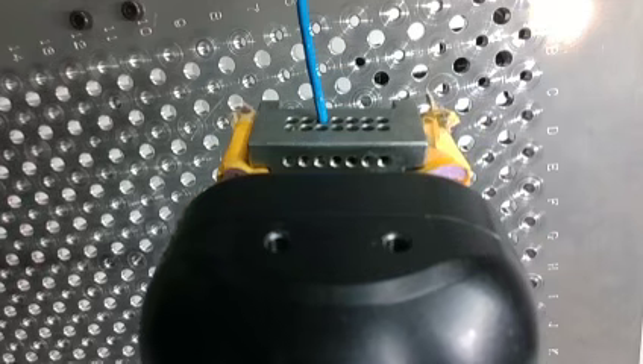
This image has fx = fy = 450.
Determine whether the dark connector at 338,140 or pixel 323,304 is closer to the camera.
Pixel 323,304 is nearer the lens.

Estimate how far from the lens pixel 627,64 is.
8.7 in, roughly.

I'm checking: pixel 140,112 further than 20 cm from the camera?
yes

